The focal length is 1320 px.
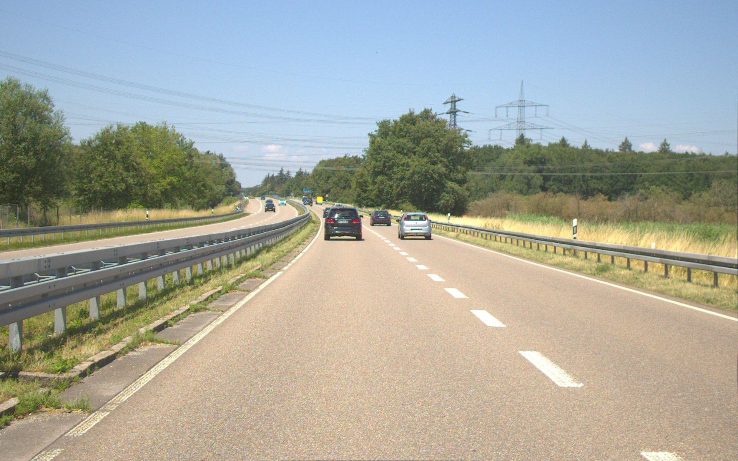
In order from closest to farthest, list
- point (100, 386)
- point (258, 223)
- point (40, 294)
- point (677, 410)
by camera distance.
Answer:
point (677, 410) < point (100, 386) < point (40, 294) < point (258, 223)

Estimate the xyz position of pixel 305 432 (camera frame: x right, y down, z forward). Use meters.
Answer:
(-0.41, 1.39, 8.95)

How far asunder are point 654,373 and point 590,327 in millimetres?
4684

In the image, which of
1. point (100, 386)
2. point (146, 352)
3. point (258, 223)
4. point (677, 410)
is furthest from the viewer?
point (258, 223)

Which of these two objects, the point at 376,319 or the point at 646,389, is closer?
the point at 646,389

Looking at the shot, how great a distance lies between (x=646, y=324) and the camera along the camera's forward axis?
57.8 feet

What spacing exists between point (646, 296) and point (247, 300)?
23.4 ft

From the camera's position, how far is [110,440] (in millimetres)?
8674

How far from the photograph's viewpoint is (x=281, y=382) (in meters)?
11.5

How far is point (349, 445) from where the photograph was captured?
8488 millimetres

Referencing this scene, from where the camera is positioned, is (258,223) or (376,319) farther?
(258,223)

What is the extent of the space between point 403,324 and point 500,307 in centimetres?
350

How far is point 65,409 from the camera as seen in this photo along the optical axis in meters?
9.78

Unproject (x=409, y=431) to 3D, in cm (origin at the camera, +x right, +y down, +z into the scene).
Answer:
(29, 138, 893)

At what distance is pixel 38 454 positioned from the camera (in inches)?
318

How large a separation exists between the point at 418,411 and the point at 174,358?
13.2 ft

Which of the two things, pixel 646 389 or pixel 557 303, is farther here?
pixel 557 303

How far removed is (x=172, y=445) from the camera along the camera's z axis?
8499mm

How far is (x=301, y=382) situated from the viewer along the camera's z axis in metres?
11.5

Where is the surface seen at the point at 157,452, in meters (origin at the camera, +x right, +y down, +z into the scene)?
(-1.29, 1.39, 8.12)

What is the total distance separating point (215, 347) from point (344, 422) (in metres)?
5.22

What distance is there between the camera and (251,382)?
11.4 meters

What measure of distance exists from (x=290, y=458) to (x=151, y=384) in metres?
3.58
